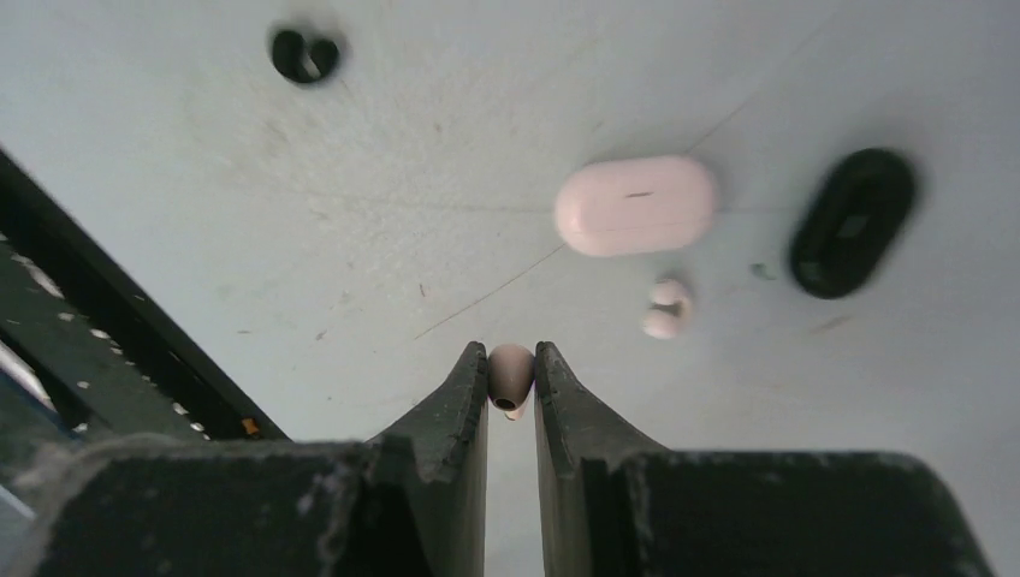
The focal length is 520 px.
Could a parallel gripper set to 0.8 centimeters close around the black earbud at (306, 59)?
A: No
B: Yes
A: No
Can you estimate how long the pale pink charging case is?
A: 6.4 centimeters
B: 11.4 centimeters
A: 6.4 centimeters
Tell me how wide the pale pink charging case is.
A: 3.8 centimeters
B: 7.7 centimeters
A: 3.8 centimeters
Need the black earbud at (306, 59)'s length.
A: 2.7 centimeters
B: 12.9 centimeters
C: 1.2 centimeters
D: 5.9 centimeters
A: 2.7 centimeters
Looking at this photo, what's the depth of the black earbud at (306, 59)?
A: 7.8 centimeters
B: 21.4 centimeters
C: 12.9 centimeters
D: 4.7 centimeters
B: 21.4 centimeters
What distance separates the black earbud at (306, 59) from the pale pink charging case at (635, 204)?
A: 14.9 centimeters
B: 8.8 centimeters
A: 14.9 centimeters
